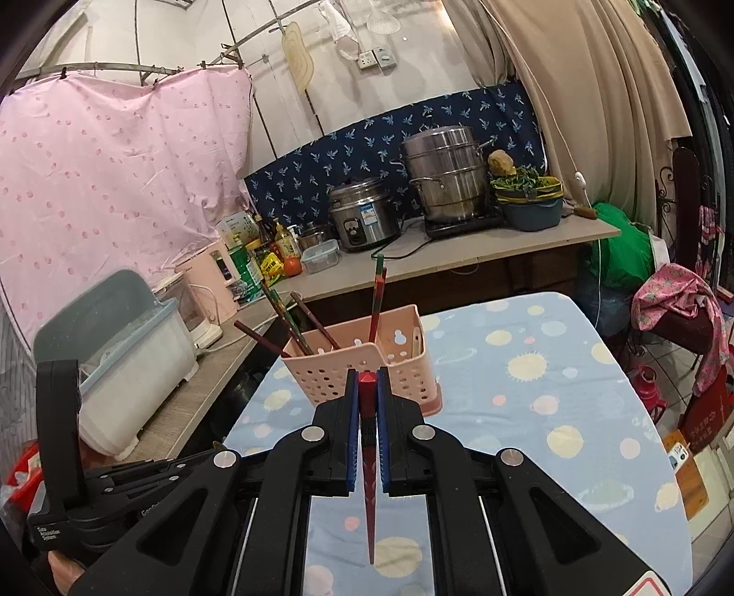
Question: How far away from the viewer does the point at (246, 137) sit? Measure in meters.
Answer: 1.19

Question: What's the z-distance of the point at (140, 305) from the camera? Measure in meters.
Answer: 0.59

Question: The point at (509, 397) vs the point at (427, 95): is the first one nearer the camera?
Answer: Yep

